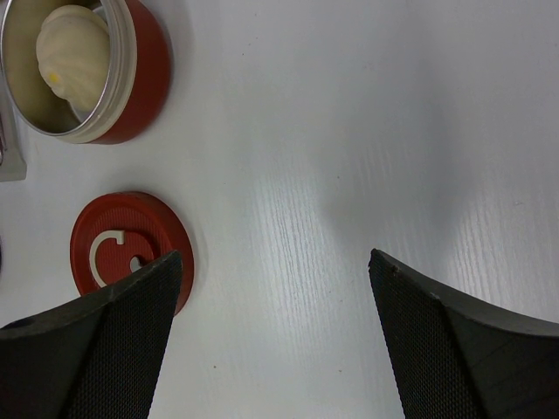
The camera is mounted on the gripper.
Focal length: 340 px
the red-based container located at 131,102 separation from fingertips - 0.155 m
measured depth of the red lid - 0.272 m
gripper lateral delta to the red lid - left 0.118 m
